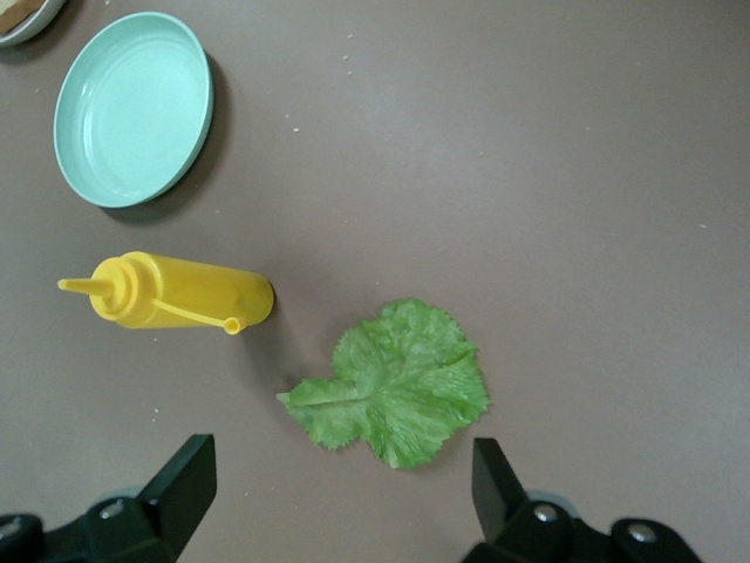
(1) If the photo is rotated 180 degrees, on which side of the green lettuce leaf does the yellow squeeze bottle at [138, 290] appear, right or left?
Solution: Right
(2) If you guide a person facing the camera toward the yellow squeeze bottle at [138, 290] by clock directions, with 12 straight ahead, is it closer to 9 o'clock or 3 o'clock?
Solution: 3 o'clock
